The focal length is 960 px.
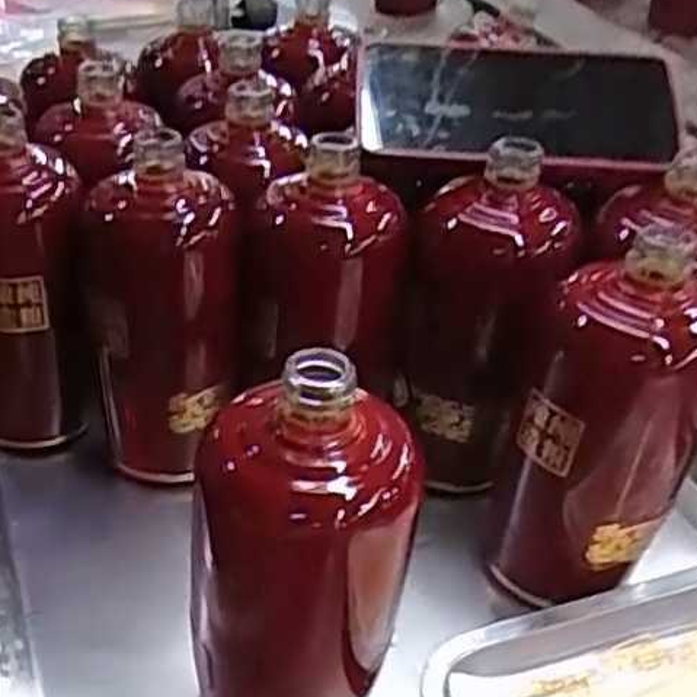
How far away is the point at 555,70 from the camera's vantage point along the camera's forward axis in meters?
0.569

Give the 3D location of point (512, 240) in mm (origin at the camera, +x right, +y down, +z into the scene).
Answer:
(80, -51, 508)

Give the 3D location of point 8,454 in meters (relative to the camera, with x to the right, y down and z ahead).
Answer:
(-0.210, 0.064, 0.568)

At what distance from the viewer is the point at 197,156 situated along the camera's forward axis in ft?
1.841

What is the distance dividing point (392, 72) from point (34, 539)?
1.057 ft

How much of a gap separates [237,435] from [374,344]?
0.222m

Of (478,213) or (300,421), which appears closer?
(300,421)

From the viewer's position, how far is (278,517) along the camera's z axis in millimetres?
326

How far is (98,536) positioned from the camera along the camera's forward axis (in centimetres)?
51.2

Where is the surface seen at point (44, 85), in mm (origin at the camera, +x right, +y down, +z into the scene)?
(-203, -173, 650)

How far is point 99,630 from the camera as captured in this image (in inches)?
17.95

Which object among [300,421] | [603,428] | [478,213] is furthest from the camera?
[478,213]

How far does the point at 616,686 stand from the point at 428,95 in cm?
31.7

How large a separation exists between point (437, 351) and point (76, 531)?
224mm

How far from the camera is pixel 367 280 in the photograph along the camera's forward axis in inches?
20.48

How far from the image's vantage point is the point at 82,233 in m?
0.514

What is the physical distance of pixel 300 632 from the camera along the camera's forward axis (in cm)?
38.9

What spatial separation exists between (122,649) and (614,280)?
28.7cm

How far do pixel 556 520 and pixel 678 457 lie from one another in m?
0.065

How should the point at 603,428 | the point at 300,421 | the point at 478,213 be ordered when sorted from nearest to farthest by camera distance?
1. the point at 300,421
2. the point at 603,428
3. the point at 478,213

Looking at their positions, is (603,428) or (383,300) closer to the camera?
(603,428)

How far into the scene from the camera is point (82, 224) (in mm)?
507
